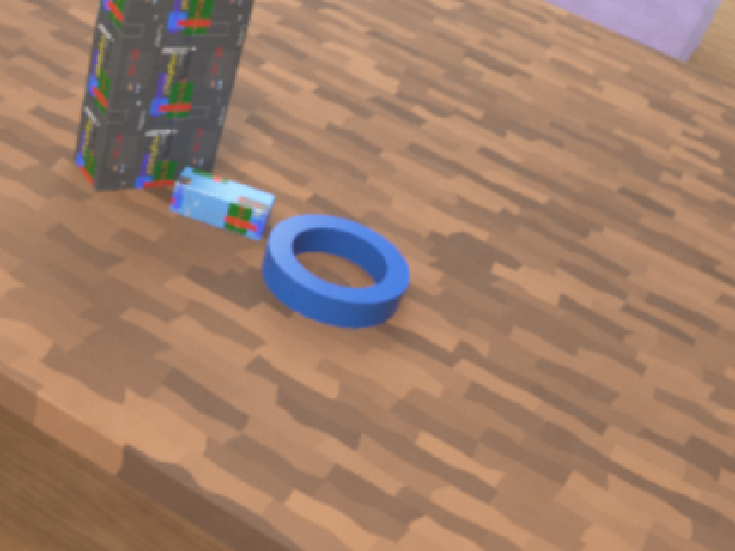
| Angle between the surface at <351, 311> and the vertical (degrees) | 1° |
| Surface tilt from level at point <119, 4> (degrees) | 90° |
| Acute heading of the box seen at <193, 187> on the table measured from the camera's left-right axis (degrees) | 9° |
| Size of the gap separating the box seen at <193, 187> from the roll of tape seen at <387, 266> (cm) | 1 cm |
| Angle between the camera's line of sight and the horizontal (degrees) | 33° |
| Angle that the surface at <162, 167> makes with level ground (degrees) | 90° |
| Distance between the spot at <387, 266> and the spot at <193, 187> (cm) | 16 cm |
